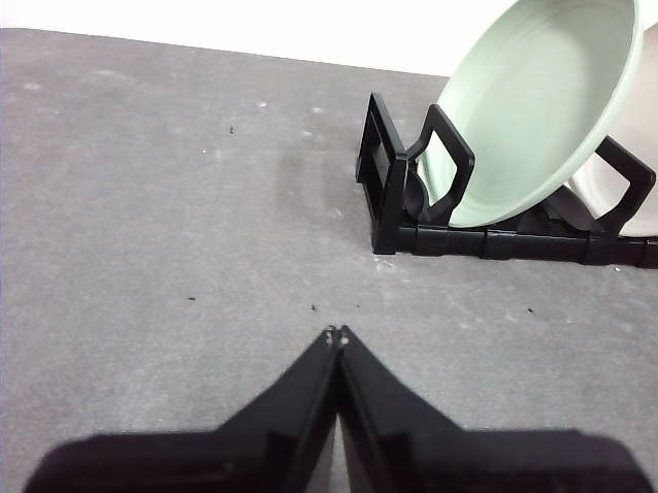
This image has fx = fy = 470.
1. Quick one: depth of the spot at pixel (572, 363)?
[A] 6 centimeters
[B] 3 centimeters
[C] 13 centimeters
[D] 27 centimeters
[D] 27 centimeters
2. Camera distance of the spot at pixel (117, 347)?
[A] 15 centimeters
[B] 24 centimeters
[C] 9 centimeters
[B] 24 centimeters
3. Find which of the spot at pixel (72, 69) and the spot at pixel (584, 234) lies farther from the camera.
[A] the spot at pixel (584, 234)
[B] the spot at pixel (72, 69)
[B] the spot at pixel (72, 69)
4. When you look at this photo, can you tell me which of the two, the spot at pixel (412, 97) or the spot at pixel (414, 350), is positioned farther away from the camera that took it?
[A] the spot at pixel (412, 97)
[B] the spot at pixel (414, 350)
[A] the spot at pixel (412, 97)
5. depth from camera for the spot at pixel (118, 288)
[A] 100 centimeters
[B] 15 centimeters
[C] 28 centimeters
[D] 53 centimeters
[C] 28 centimeters
